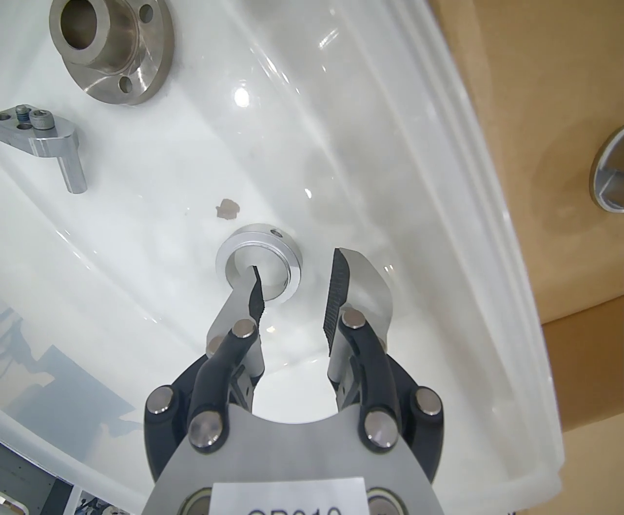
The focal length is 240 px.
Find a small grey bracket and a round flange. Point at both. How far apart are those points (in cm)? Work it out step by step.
Small grey bracket: pixel (57, 142), depth ≈ 11.1 cm
Round flange: pixel (267, 247), depth ≈ 14.1 cm
Offset across the image ≈ 11.8 cm
Depth offset = 14.1 − 11.1 = 3.0 cm
Total distance = √(offset across the image² + depth offset²) = √(11.8² + 3.0²) = 12.2 cm
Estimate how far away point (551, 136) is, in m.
0.105
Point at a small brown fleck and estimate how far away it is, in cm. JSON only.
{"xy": [228, 209], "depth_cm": 13.7}
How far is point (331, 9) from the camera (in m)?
0.092
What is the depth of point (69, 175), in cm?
12.4
